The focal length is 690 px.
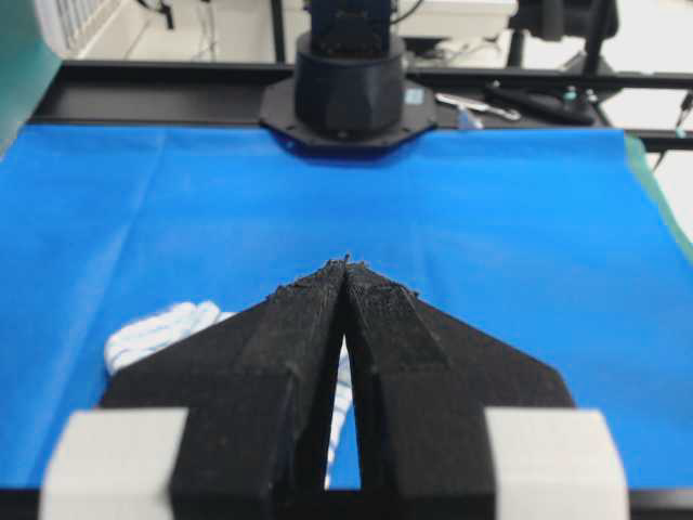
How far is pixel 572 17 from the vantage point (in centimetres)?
224.7

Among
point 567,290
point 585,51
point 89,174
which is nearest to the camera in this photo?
point 567,290

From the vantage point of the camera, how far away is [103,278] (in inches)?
22.48

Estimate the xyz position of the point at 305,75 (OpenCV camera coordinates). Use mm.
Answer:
(-31, -198, 759)

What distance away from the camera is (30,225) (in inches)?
24.91

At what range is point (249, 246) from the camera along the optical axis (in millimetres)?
609

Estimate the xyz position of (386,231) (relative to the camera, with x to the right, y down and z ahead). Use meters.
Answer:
(0.048, -0.022, 0.632)

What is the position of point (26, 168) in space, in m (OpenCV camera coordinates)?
(-0.323, -0.091, 0.722)

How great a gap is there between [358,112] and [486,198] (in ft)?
0.58

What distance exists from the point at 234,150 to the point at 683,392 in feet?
2.30

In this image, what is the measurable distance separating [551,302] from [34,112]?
0.84m

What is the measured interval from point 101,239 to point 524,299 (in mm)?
540

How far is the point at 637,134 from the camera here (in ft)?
2.64

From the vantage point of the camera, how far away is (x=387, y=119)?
778 millimetres

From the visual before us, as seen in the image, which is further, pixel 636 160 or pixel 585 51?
pixel 585 51

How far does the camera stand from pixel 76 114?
839 millimetres

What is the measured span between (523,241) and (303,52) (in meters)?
0.32

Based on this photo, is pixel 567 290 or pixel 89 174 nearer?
pixel 567 290

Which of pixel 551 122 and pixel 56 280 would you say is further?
pixel 551 122

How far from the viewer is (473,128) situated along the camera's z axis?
80.1cm

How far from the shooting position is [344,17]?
2.398 feet

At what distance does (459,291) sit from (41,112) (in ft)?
1.90

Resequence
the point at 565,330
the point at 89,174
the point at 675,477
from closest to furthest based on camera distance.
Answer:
the point at 675,477 < the point at 565,330 < the point at 89,174
